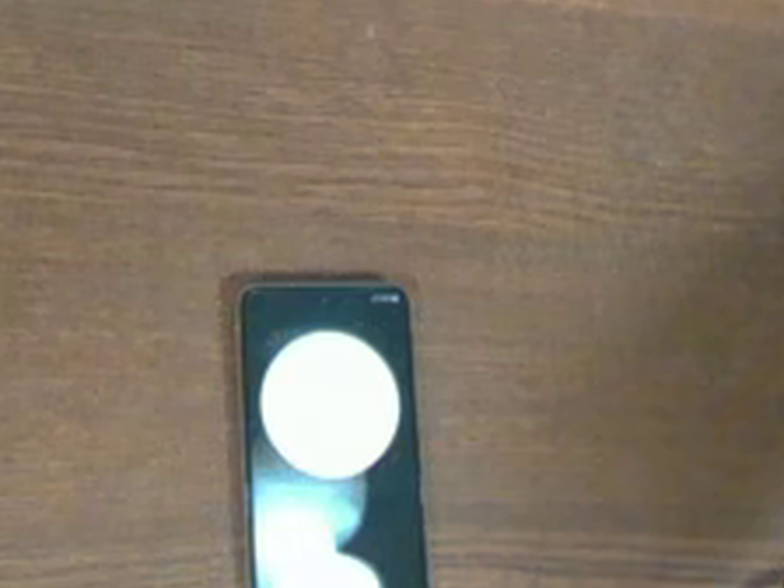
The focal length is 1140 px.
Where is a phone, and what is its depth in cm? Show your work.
Position in the image: (330, 428)
Opposite edges: (245, 503), (420, 496)
Size in the image = √((420 − 245)² + (503 − 496)²) = 175 px
Physical size ≈ 7.0 cm
Depth = focal length × physical size / size in the image = 1140 × 7.0 / 175 = 45.6 cm
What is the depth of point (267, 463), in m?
0.439
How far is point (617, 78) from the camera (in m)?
0.523
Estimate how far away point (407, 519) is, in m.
0.447
